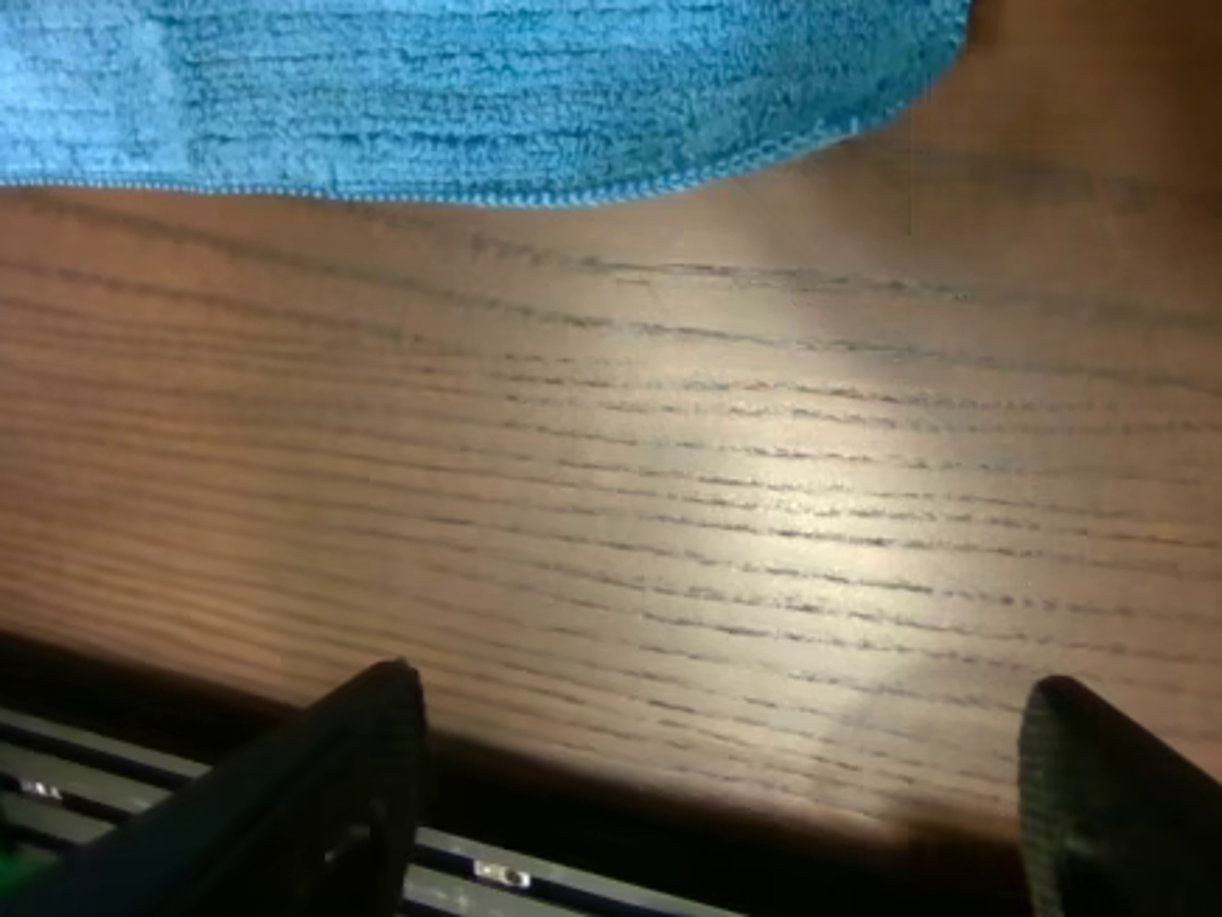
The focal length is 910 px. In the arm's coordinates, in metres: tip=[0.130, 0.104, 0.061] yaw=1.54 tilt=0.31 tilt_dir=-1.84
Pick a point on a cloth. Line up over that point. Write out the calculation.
Cloth: at (508, 57)
Where the gripper would land: (849, 463)
Gap right in the picture ≈ -0.061 m
Gap up in the picture ≈ 0.068 m
Picture right, in the arm's axes = (cos(yaw), sin(yaw)) = (cos(1.54), sin(1.54)) = (0.031, 1.000)
Picture up, in the arm's axes = (-sin(yaw), cos(yaw)) = (-1.000, 0.031)
Move = gap right × picture right + gap up × picture up = -0.061 × (0.031, 1.000) + 0.068 × (-1.000, 0.031) = (-0.070, -0.059) m
New position = tip + move = (0.130, 0.104) + (-0.070, -0.059) = (0.060, 0.045) m
Length of the move = √((-0.070)² + (-0.059)²) = 0.092 m
Lined up before moving (within 0.02 m)? 0.092 ≥ 0.02, so no
